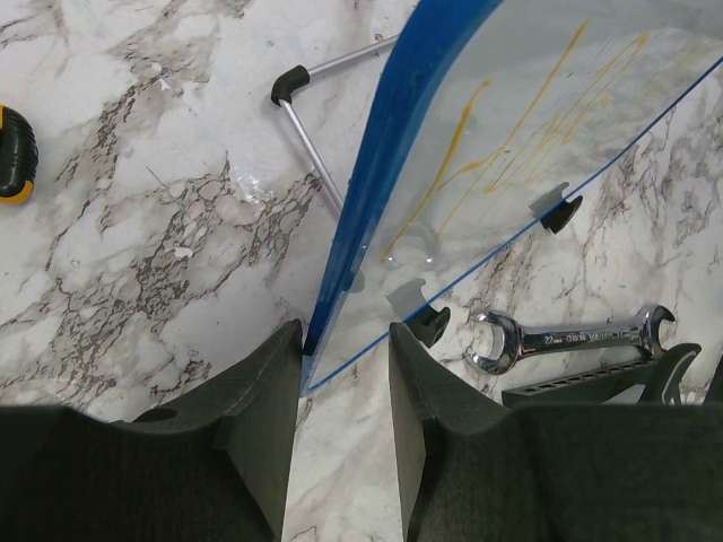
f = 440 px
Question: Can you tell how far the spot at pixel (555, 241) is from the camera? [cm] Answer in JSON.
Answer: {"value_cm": 33.5}

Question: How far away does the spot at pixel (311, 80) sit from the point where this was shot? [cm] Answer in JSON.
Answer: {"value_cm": 25.9}

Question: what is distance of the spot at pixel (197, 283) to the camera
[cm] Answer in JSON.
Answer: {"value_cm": 22.0}

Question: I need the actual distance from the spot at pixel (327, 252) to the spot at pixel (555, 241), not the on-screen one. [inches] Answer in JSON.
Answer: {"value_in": 7.3}

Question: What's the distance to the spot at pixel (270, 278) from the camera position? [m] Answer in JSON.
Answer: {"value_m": 0.236}

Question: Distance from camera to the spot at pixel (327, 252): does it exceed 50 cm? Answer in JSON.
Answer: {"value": false}

